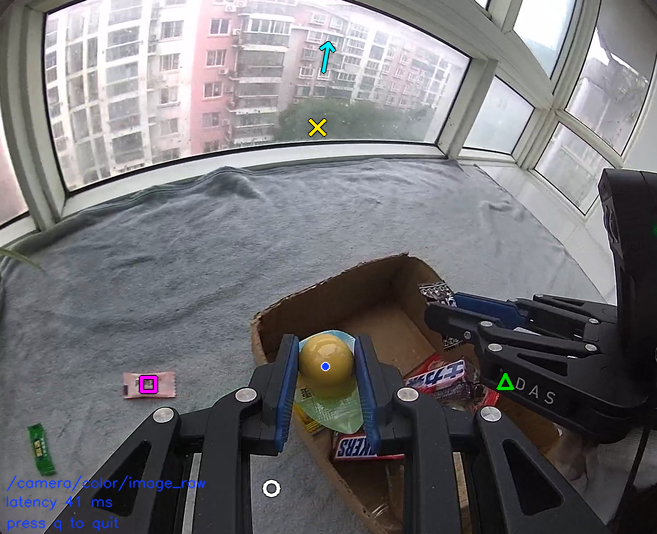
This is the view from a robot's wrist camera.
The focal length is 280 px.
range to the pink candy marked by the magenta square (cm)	17.6
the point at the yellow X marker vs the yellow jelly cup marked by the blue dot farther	point at the yellow X marker
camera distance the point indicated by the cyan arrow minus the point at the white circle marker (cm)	19.1
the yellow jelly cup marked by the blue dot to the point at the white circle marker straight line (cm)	13.3
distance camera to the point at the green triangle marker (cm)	9.2
